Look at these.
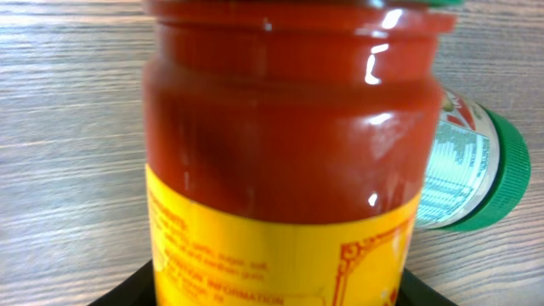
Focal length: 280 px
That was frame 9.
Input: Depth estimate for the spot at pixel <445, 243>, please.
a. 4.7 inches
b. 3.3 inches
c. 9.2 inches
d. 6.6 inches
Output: c
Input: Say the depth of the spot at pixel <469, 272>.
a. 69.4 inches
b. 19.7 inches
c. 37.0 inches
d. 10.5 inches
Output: d
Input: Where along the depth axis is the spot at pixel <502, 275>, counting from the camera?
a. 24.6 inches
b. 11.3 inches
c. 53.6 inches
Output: b
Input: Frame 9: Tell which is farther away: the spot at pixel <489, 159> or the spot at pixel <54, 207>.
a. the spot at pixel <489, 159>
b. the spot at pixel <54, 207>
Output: b
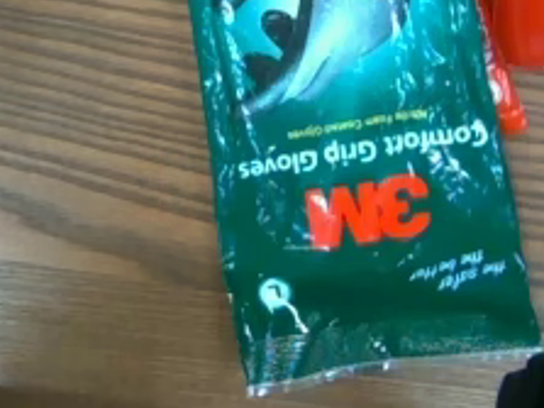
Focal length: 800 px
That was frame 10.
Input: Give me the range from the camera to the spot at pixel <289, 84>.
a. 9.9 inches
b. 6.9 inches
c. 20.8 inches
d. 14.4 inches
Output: d
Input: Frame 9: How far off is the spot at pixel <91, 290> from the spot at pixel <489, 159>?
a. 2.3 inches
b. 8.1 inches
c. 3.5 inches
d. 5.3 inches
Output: b
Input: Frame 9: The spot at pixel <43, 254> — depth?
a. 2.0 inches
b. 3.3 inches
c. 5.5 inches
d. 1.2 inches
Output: c
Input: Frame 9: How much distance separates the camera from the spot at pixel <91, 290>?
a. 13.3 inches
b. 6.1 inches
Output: b
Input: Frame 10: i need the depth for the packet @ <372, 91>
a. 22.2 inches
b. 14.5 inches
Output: b
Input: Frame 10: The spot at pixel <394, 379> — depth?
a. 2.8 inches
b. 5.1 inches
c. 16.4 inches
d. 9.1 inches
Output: c
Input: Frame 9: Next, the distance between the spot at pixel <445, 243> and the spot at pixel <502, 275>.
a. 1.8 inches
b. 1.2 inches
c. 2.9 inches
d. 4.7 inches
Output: d
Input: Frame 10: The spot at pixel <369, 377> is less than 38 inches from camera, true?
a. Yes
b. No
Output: a
